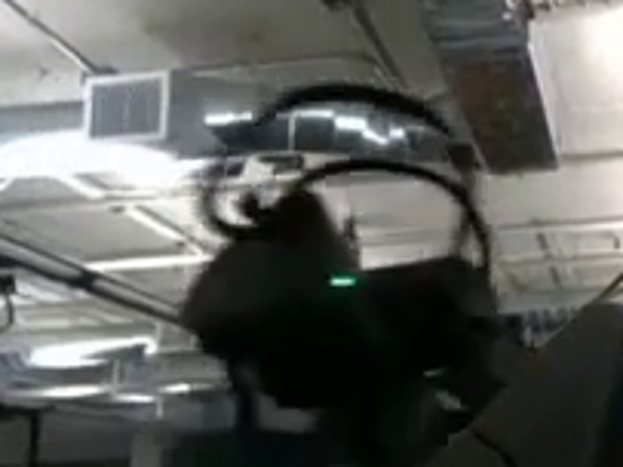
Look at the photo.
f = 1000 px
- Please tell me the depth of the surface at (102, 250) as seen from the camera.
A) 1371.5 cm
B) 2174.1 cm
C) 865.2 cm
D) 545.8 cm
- D
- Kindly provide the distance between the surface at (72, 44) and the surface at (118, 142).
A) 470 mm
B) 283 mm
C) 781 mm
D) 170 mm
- A
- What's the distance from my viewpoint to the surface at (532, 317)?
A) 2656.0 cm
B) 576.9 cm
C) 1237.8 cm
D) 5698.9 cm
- B
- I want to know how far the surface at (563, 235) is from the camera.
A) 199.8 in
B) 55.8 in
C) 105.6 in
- A
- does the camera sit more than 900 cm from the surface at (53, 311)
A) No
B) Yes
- A
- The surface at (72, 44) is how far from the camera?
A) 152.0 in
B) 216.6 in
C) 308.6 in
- A
